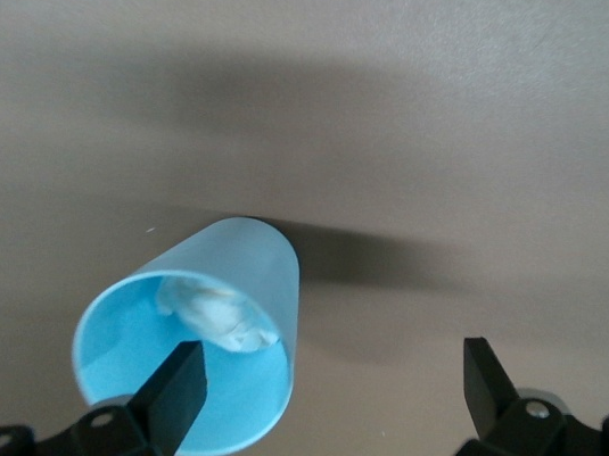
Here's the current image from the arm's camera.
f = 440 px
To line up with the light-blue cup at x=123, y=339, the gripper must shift left.
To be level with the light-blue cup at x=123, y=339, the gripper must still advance 1 cm.
